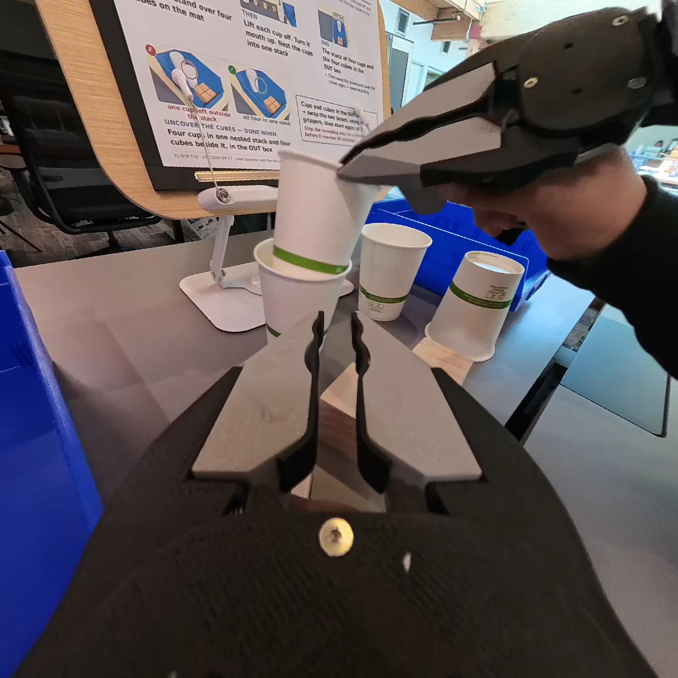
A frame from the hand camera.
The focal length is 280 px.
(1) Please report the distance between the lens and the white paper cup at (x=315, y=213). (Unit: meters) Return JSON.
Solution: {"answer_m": 0.214}
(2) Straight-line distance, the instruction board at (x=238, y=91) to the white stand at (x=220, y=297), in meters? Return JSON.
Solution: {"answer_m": 0.227}
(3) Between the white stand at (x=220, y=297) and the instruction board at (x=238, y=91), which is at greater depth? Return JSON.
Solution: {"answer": "white stand"}
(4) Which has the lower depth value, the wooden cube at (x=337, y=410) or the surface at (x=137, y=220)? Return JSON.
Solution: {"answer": "wooden cube at (x=337, y=410)"}
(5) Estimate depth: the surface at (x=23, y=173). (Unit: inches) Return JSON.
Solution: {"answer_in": 50.7}
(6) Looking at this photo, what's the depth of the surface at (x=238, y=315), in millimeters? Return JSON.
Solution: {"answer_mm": 365}
